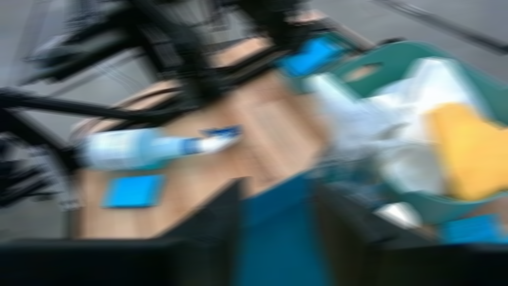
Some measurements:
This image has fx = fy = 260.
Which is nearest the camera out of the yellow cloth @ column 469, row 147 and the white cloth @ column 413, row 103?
I'd say the yellow cloth.
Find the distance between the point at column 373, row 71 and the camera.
It's 465 millimetres away.
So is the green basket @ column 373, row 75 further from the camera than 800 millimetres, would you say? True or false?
false
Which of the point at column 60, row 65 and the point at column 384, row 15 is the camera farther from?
The point at column 384, row 15.
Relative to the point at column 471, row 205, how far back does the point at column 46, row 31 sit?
The point at column 46, row 31 is 2956 millimetres farther back.
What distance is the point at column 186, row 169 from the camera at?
Roughly 540 millimetres from the viewpoint.
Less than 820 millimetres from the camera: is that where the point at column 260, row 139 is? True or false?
true
